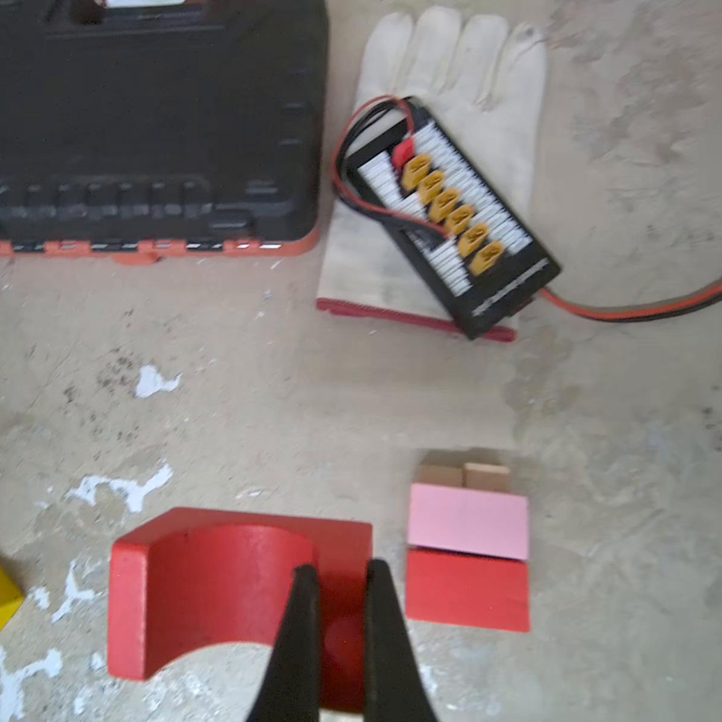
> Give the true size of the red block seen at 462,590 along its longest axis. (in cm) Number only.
5.9
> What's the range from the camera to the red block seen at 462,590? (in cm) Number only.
20.0
